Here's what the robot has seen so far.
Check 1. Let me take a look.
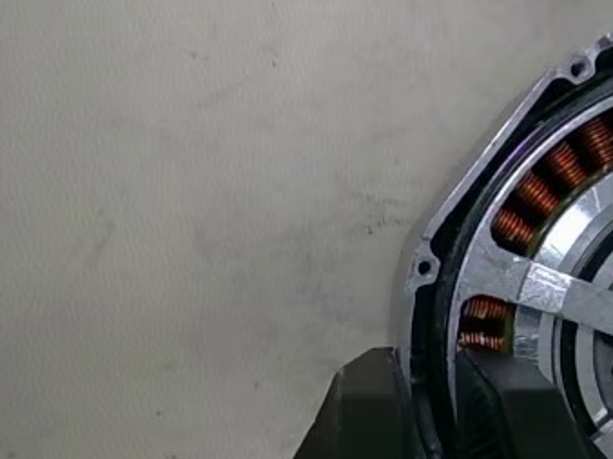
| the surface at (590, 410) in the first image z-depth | 4 inches. |
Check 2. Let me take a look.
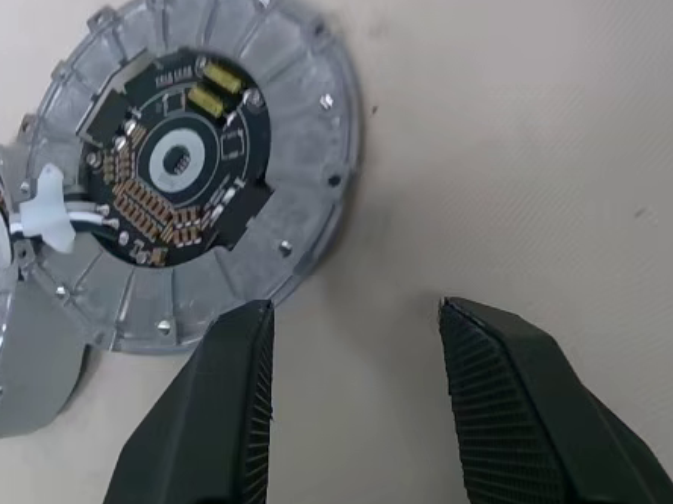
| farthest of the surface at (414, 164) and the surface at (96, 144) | The surface at (96, 144). |
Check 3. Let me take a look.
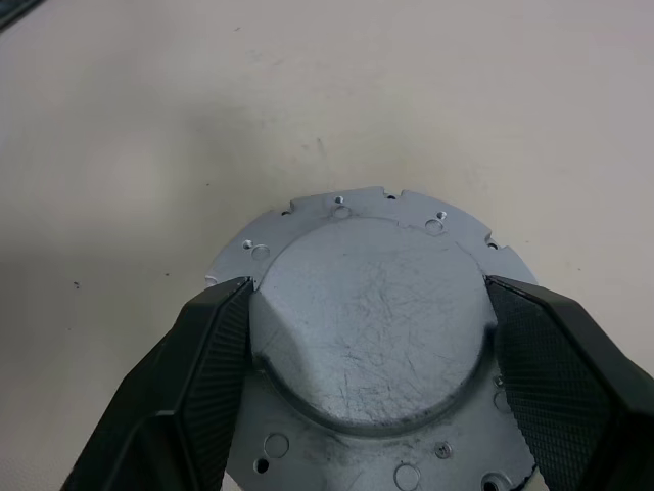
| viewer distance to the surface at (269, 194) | 7 inches. |
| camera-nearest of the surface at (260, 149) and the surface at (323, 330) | The surface at (323, 330). |
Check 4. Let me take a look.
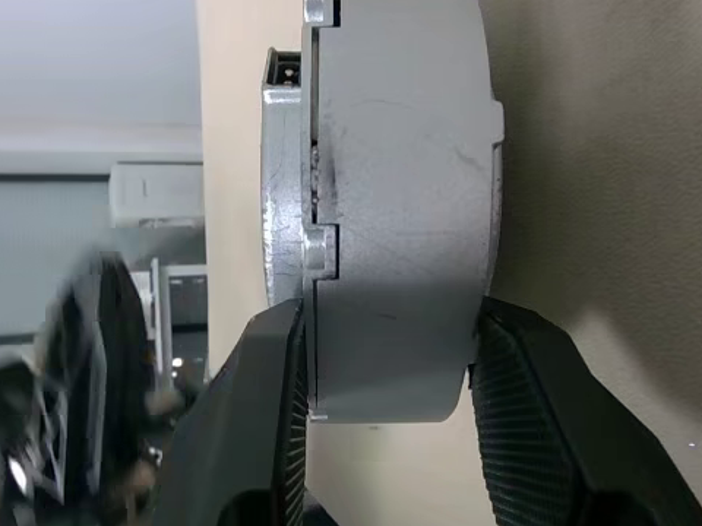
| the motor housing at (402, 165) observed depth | 3 inches. |
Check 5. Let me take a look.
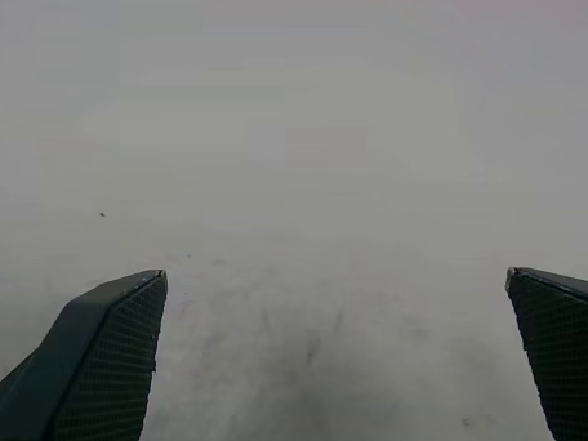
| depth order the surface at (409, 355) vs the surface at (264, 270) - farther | The surface at (264, 270). |
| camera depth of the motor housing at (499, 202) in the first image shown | 5 inches. |
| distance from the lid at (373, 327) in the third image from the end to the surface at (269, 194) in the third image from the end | 4 inches. |
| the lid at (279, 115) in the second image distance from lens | 5 inches. |
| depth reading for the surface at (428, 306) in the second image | 5 inches. |
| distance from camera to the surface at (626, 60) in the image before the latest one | 4 inches. |
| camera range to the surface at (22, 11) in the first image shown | 5 inches. |
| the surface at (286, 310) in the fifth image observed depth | 6 inches. |
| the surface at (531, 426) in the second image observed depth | 3 inches. |
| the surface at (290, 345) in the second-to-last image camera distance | 3 inches. |
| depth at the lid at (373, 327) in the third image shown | 4 inches. |
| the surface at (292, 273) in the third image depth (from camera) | 4 inches. |
